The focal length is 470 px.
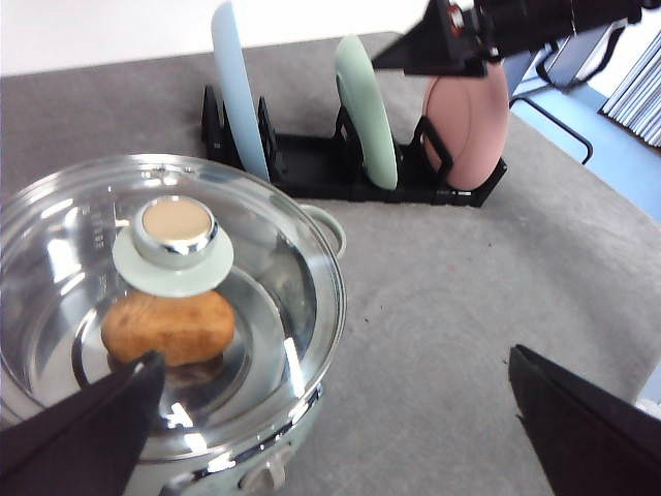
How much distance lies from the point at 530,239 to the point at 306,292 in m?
0.453

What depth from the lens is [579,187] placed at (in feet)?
2.806

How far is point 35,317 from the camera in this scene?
13.35 inches

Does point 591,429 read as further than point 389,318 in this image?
No

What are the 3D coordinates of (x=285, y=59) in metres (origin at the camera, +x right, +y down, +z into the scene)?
(-0.106, -0.342, 0.856)

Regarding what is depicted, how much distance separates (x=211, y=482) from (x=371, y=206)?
0.440 metres

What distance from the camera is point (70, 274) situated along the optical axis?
36.6 centimetres

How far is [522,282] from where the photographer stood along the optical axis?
0.639 meters

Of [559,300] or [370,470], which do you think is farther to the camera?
[559,300]

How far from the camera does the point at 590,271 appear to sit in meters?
0.700

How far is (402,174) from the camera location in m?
0.705

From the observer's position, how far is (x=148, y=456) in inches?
9.66

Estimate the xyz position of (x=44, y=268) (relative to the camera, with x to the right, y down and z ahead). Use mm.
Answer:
(-215, 15, 340)

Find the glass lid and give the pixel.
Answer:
(164, 310)

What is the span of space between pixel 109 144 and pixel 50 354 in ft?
1.029

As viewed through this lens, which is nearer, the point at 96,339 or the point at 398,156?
the point at 96,339

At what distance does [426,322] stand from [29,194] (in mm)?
400

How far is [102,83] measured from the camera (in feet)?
2.153
